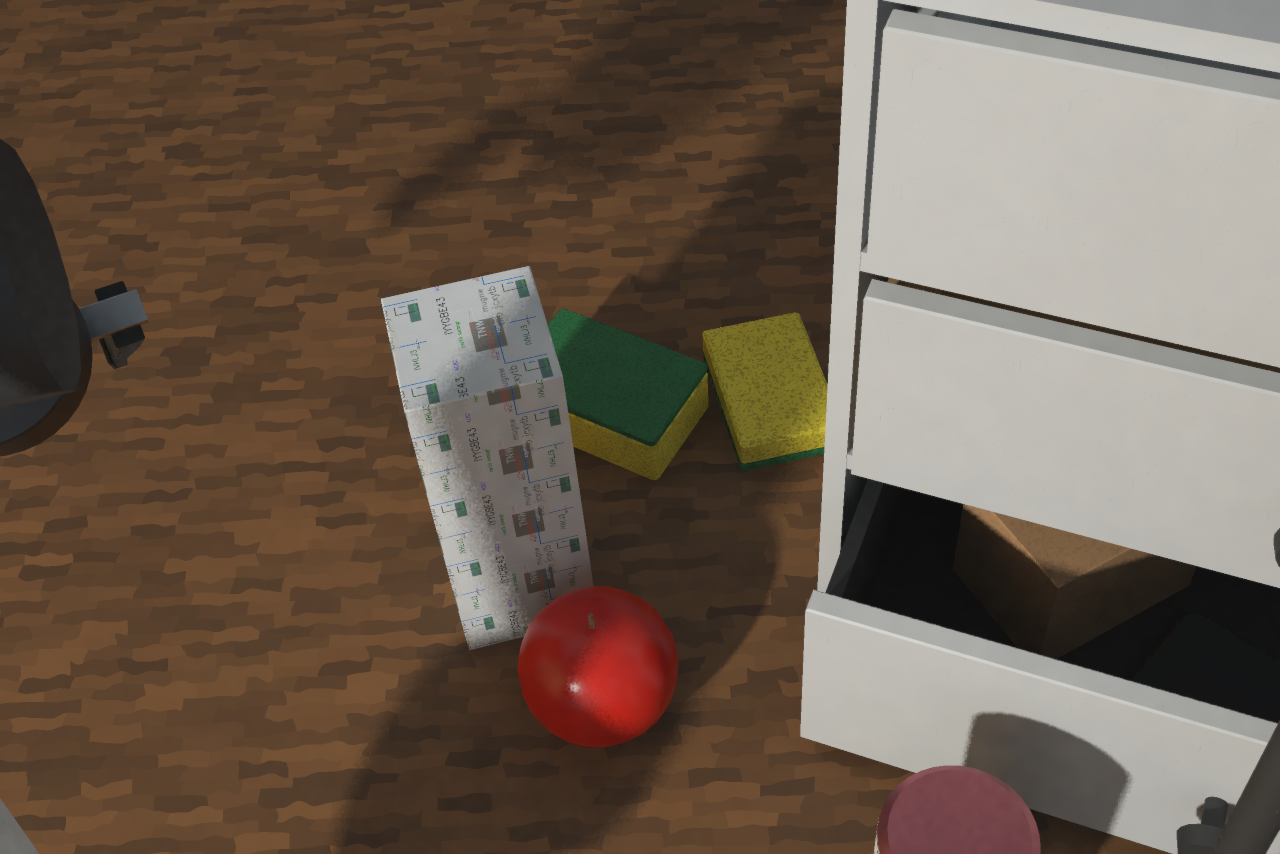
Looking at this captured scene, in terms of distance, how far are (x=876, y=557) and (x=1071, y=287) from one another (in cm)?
26.3

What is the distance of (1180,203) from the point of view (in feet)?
1.825

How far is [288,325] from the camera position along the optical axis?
1024 millimetres

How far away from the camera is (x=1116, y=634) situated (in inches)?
32.76

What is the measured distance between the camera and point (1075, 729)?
0.707 meters

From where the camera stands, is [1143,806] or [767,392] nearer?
[1143,806]

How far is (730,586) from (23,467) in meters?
0.432

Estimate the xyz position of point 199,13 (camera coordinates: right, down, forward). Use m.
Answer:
(-0.339, -0.319, 1.238)

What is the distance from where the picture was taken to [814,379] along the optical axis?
0.939 metres

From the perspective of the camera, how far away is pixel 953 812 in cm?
66.0

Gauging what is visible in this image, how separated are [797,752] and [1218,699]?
8.26 inches

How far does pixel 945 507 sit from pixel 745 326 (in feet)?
0.554

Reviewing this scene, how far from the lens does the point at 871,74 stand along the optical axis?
579 millimetres

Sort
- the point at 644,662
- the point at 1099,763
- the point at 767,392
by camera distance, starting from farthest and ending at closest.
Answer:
the point at 767,392
the point at 644,662
the point at 1099,763

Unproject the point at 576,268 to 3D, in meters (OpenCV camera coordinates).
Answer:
(-0.041, -0.103, 1.041)

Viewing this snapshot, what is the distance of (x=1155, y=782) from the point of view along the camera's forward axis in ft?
2.347

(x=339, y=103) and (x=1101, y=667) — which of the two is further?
(x=339, y=103)
